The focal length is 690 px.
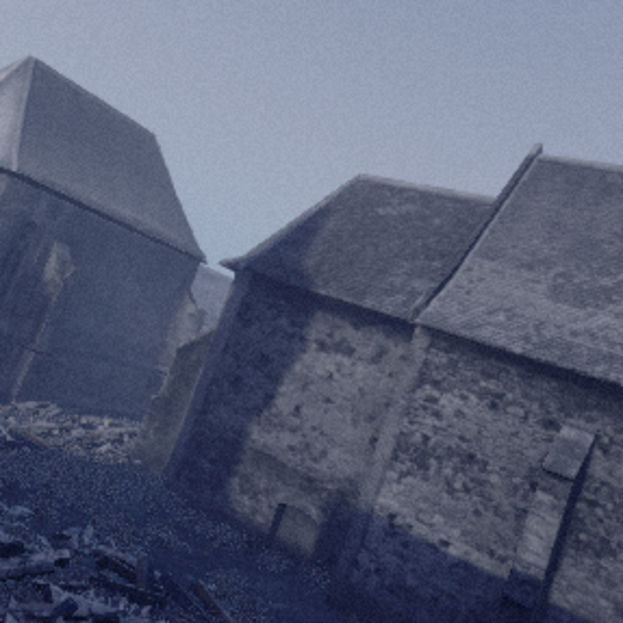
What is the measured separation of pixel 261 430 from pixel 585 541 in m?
8.93

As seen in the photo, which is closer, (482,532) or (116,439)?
(482,532)

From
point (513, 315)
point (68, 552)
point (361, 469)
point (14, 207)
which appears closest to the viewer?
point (68, 552)

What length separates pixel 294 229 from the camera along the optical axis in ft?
72.5

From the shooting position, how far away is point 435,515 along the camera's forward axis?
1612 centimetres

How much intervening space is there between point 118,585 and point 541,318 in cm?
1050

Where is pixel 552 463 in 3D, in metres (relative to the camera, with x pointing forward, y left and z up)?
(14.16, -4.93, -3.03)

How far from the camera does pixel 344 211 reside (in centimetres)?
2247

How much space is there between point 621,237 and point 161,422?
15.6 m

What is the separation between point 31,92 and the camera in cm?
2557

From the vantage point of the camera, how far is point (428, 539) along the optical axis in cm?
1607

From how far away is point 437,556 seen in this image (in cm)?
1589

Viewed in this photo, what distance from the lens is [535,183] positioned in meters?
19.8

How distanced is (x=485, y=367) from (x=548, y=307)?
85.8 inches

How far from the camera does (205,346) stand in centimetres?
2404

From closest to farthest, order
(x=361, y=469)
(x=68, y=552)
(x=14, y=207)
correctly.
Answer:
(x=68, y=552), (x=361, y=469), (x=14, y=207)

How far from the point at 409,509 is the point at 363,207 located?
9.99m

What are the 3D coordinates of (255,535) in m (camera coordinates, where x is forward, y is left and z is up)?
(19.24, 1.43, -5.86)

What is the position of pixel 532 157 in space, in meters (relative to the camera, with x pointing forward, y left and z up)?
(20.40, -6.77, 4.73)

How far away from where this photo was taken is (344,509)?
59.5 feet

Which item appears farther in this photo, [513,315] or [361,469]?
[361,469]

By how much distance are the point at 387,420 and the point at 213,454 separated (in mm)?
5776

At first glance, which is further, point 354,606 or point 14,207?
point 14,207
